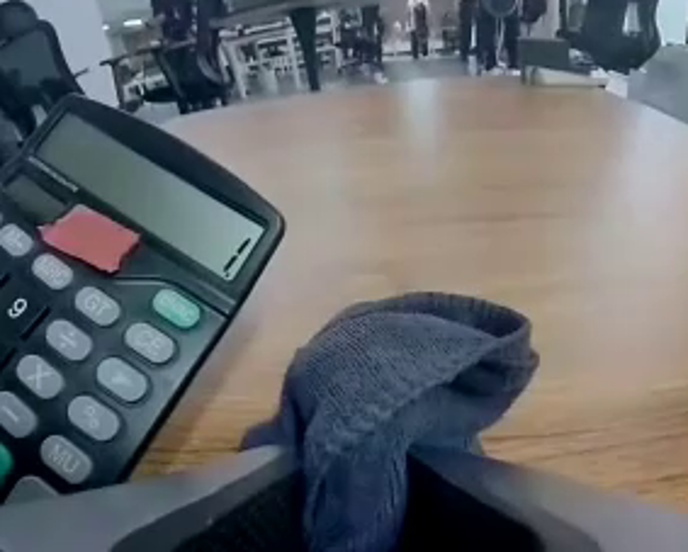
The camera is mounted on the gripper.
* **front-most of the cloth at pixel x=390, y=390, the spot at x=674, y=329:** The cloth at pixel x=390, y=390
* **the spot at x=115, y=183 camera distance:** 13.5 cm
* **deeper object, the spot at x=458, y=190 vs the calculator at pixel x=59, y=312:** The spot at x=458, y=190
